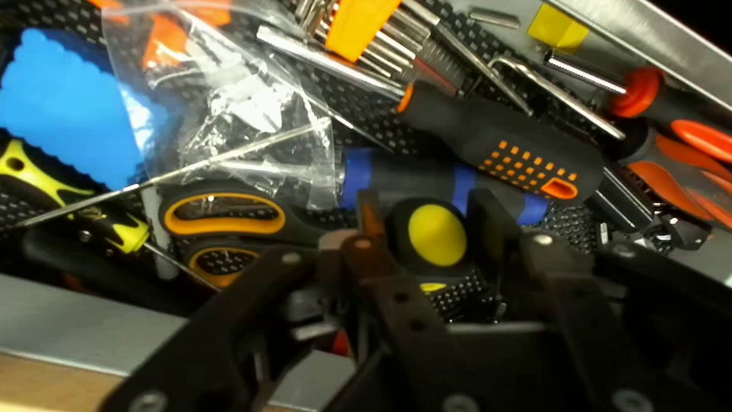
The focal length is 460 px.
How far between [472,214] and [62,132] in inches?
7.31

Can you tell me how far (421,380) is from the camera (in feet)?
0.237

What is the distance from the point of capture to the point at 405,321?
0.086 meters

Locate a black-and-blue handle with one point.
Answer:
(406,179)

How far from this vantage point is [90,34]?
0.204 meters

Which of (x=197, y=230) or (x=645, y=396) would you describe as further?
(x=197, y=230)

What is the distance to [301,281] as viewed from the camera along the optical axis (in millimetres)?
114

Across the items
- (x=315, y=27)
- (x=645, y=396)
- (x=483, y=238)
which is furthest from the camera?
(x=315, y=27)

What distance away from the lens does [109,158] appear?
0.217m

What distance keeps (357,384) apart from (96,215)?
21.2cm

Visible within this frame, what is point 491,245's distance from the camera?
0.467 feet

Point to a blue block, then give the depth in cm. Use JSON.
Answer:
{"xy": [68, 106], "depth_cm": 20.3}

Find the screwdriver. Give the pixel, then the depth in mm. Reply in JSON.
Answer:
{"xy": [438, 235], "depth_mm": 154}

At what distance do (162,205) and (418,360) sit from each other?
7.68 inches

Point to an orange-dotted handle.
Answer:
[513, 143]

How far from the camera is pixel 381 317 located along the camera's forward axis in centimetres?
8.8

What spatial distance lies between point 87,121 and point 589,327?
21.6 cm

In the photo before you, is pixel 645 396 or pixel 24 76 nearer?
pixel 645 396

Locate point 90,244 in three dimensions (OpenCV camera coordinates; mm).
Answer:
(-148, 21, 245)

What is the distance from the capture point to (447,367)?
0.075 metres

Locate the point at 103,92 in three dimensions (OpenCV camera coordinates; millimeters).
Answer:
(-116, -50, 201)
